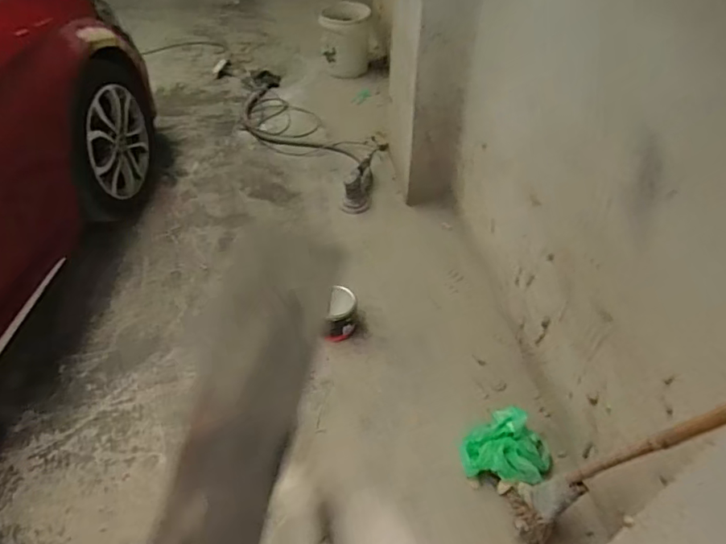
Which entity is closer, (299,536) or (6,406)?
(299,536)

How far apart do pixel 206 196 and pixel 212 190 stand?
0.046 metres

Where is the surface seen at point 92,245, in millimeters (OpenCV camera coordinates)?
(-1044, -104, 2059)

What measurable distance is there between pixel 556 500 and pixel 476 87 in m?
1.325

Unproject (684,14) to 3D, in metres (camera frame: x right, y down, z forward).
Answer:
(0.568, -0.456, 0.943)

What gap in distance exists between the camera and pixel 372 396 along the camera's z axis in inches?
65.56

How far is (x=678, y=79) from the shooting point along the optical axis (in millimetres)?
950

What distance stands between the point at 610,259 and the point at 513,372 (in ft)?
2.058

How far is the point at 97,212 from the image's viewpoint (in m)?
2.080

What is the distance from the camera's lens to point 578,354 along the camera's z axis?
1398 millimetres

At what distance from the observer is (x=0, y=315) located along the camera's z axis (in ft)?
5.439

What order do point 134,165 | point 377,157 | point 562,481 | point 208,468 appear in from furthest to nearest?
point 377,157, point 134,165, point 562,481, point 208,468

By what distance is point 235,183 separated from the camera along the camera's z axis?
2.480 metres

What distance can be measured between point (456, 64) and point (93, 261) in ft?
5.077

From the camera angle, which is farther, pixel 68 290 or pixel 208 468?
pixel 68 290

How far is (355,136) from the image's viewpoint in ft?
8.860

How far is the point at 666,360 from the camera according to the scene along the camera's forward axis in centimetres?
107.2

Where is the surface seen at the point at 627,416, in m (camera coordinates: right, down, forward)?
(0.604, 0.330, 1.220)

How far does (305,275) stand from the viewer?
2124mm

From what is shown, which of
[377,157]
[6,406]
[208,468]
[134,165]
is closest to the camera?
[208,468]

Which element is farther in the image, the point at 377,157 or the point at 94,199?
the point at 377,157

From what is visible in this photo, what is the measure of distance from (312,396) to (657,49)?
1.255 meters

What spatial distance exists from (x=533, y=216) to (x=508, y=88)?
1.431 feet
